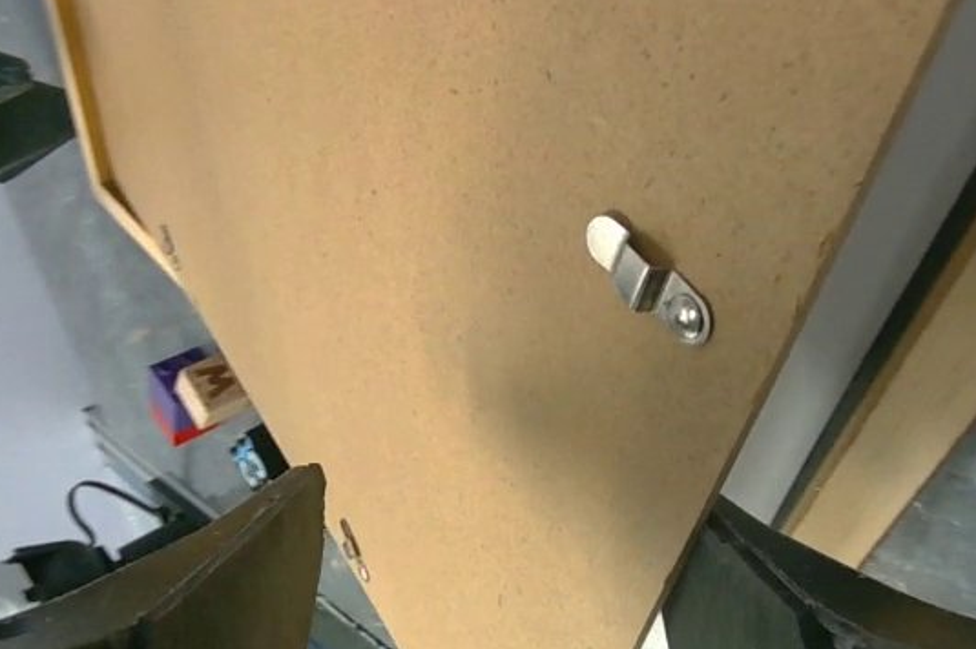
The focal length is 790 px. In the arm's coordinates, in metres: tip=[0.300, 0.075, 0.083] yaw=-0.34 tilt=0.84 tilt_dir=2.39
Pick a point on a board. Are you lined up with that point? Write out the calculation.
Board: pixel (382, 117)
Spot straight below the gripper: (506, 468)
Error right in the picture ≈ -0.044 m
Error up in the picture ≈ 0.056 m
Picture right, in the arm's axes = (cos(yaw), sin(yaw)) = (cos(-0.34), sin(-0.34)) = (0.943, -0.333)
Picture up, in the arm's axes = (-sin(yaw), cos(yaw)) = (0.333, 0.943)
Move = error right × picture right + error up × picture up = -0.044 × (0.943, -0.333) + 0.056 × (0.333, 0.943) = (-0.023, 0.067) m
Goal = tip + move = (0.300, 0.075) + (-0.023, 0.067) = (0.277, 0.142) m
Distance to move = √((-0.023)² + 0.067²) = 0.071 m
Lined up (within 0.02 m)? 0.071 ≥ 0.02, so no
